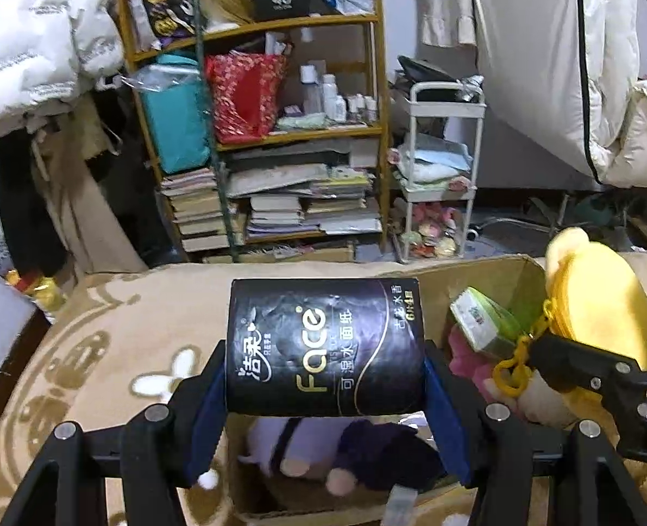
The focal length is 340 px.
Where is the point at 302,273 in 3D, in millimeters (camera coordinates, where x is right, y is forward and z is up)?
(-27, 430, -14)

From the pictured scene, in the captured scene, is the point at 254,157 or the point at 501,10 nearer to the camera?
the point at 501,10

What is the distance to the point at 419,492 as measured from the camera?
0.375 ft

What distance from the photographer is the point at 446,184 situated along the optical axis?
80.3 centimetres

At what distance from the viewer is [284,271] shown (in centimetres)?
44.1

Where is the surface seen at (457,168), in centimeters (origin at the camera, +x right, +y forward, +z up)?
(35.0, 80.7, 24.8)

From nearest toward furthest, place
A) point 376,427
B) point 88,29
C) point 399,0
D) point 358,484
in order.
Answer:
point 358,484
point 376,427
point 88,29
point 399,0

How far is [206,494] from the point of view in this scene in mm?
204

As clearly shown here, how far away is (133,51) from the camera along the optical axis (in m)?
0.663

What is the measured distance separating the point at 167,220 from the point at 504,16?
1143mm

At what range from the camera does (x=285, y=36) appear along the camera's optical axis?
2.688 feet

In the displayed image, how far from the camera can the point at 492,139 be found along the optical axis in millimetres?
1142

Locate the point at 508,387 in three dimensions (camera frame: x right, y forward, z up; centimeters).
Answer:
(12.5, 19.1, -8.5)

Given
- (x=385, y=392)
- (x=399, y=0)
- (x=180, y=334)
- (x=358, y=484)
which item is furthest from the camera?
(x=399, y=0)

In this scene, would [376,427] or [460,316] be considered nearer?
[376,427]

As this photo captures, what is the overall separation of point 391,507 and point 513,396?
129mm

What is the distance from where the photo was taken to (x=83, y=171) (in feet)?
2.494

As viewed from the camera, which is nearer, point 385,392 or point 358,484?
point 385,392

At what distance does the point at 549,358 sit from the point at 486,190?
4.363 ft

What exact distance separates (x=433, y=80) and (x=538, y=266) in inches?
23.93

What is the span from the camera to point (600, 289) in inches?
4.60

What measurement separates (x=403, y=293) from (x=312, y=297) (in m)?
0.030

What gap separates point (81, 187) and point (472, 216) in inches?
53.95
